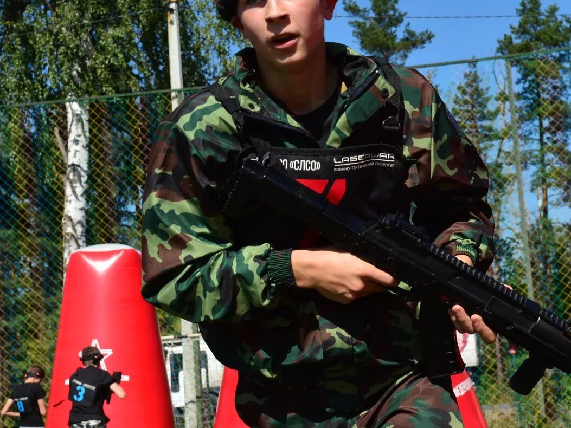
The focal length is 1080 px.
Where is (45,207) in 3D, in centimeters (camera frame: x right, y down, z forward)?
(-292, -9, 1346)

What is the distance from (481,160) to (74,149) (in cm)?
1014

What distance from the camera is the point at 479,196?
250 centimetres

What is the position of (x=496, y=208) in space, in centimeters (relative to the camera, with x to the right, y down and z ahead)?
(216, -6, 1098)

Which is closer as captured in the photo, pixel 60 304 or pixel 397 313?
pixel 397 313

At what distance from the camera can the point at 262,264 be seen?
2190 mm

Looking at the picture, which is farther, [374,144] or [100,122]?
[100,122]

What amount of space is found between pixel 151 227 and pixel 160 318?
14.0 m

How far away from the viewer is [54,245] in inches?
519

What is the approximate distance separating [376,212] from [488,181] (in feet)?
1.15

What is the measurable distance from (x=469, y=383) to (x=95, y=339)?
424cm

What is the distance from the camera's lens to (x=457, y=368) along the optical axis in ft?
7.54

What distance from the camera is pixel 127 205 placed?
12341 millimetres

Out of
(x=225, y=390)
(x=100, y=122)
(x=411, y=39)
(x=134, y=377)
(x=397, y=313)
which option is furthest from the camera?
(x=411, y=39)

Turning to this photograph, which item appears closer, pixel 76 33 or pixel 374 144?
pixel 374 144

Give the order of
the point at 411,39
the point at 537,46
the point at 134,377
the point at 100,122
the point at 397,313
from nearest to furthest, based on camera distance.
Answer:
1. the point at 397,313
2. the point at 134,377
3. the point at 100,122
4. the point at 537,46
5. the point at 411,39

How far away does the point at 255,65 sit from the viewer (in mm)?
2442

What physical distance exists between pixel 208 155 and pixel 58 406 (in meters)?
7.99

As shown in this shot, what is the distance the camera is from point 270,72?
7.81 feet

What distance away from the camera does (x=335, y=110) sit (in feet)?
7.72

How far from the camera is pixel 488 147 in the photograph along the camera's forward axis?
10899 millimetres

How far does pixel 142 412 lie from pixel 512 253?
3.94 m

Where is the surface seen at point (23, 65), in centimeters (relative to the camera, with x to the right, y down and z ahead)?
(-423, -241, 1785)
